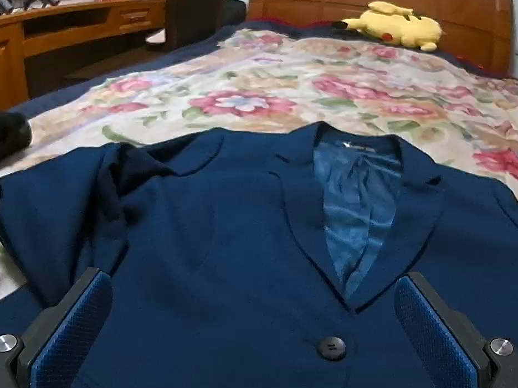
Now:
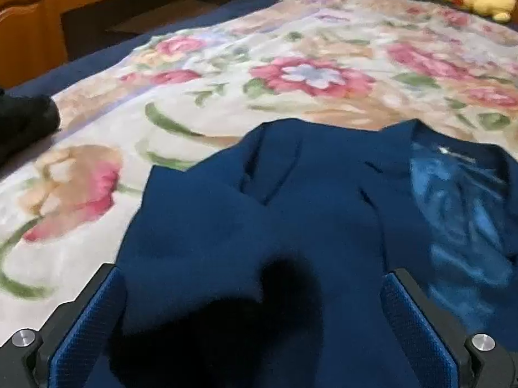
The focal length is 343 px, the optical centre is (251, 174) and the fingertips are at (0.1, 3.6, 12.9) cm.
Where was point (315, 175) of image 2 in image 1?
[232, 162]
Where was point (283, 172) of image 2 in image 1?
[205, 161]
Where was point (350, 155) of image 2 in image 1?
[263, 150]
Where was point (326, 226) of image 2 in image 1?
[236, 187]
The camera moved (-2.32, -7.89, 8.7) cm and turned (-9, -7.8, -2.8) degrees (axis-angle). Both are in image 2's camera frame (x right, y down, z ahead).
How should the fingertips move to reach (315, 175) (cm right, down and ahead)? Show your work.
Same point in image 1: (232, 162)
Lens distortion: small
With the camera's turn undone = (232, 162) rotated by (9, 7.8, 2.8) degrees = (281, 107)
Disparity in y = 107 − 175 = -68 px
Pixels from centre = 107 − 174 = -67 px
Depth = (focal length × move down − pixels from centre × move ahead) ÷ disparity = (343 × (-7.89) − (-67) × 8.7) ÷ (-68) = (-2706.27 − (-582.9)) ÷ (-68) = -2123.37 ÷ (-68) = 31.2 cm
Right of the camera = (x − centre x) × depth ÷ focal length = (315 − 251) × 31.2 ÷ 343 = 5.8 cm
Down from the camera = (y − centre y) × depth ÷ focal length = (175 − 174) × 31.2 ÷ 343 = 0.1 cm
From the fingertips = (right, down, depth) − fingertips = (5.8, 0.1, 31.2) − (0.1, 3.6, 12.9) = (5.7, -3.5, 18.3) cm
Would the fingertips close on that exact spot? no
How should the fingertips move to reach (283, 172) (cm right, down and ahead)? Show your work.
Same point in image 1: (205, 161)
Lens distortion: small
With the camera's turn undone = (205, 161) rotated by (9, 7.8, 2.8) degrees = (254, 105)
Disparity in y = 105 − 172 = -67 px
Pixels from centre = 105 − 174 = -69 px
Depth = (focal length × move down − pixels from centre × move ahead) ÷ disparity = (343 × (-7.89) − (-69) × 8.7) ÷ (-67) = (-2706.27 − (-600.3)) ÷ (-67) = -2105.97 ÷ (-67) = 31.4 cm
Right of the camera = (x − centre x) × depth ÷ focal length = (283 − 251) × 31.4 ÷ 343 = 2.9 cm
Down from the camera = (y − centre y) × depth ÷ focal length = (172 − 174) × 31.4 ÷ 343 = -0.2 cm
From the fingertips = (right, down, depth) − fingertips = (2.9, -0.2, 31.4) − (0.1, 3.6, 12.9) = (2.8, -3.8, 18.5) cm
Would the fingertips close on that exact spot? no
